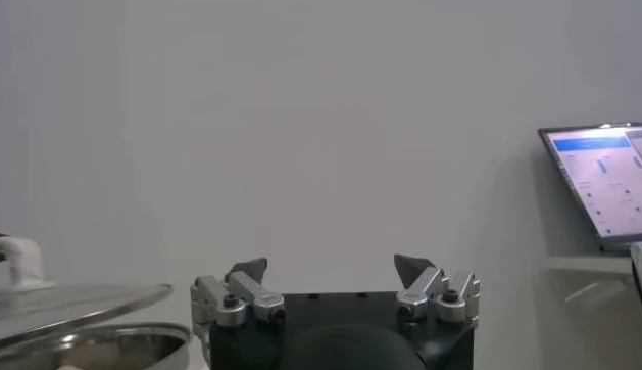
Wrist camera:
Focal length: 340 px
### Could you work out the distance between pixel column 248, row 83 and the laptop at column 595, row 180?
Just about 71.1cm.

### dist pixel column 293, row 212 to pixel column 175, row 251?
approx 22.4cm

### Tell me how far into the scene pixel column 308, row 149 sits, measured from the camera.
Maybe 65.8cm.

### I need to know which of pixel column 547, row 62 and pixel column 175, row 251 is farther from the camera.
Pixel column 547, row 62 is farther.

### How far does pixel column 293, row 212 lie from the point of view of this shot?
63.8cm.

### Which is closer to the camera if you compare the laptop at column 595, row 180 and pixel column 621, row 39?
Closer: the laptop at column 595, row 180

### What distance is pixel column 248, row 83 from the camera at?
Depth: 66.0cm.

### So how far away from us is pixel column 96, row 223 in this picture?
It's 59.2cm away.

